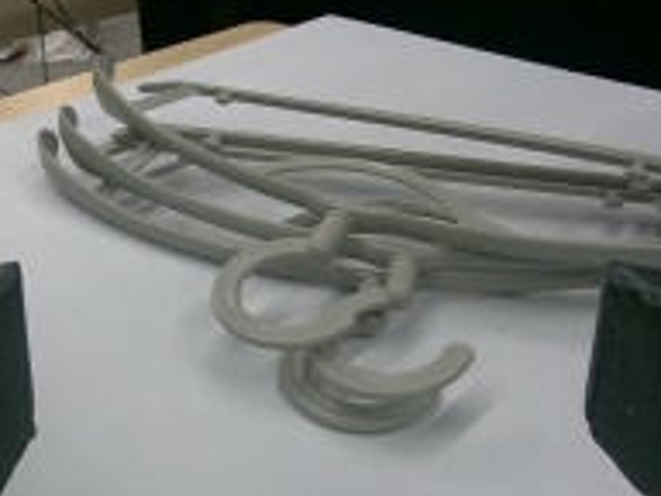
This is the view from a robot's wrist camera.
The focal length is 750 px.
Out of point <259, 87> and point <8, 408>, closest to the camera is point <8, 408>.
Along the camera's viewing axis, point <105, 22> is 202.0 cm out.
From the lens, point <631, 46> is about 106.4 cm away.
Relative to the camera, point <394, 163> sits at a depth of 42.2 cm.
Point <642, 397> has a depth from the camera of 9.1 cm.
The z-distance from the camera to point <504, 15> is 118.4 cm.
